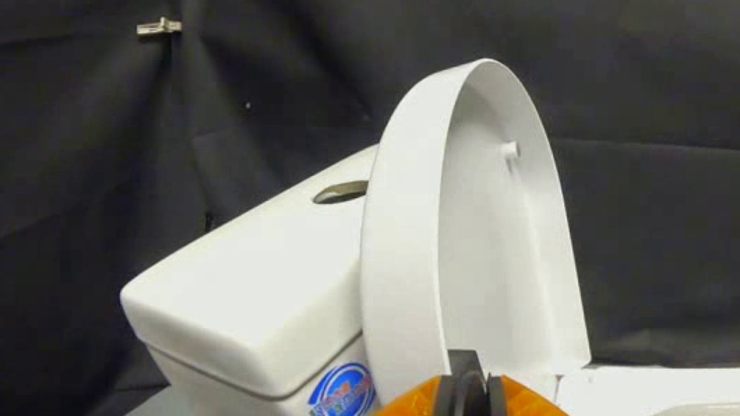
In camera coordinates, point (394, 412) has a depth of 11.9 cm.
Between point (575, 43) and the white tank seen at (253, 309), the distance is 70.2 cm.
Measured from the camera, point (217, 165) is 95.8 cm away.
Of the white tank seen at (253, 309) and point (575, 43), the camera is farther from point (575, 43).
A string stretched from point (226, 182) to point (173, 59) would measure 33.0 cm.
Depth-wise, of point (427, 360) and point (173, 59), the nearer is point (427, 360).
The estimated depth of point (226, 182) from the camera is 97.0 cm.
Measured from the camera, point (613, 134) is 69.3 cm away.
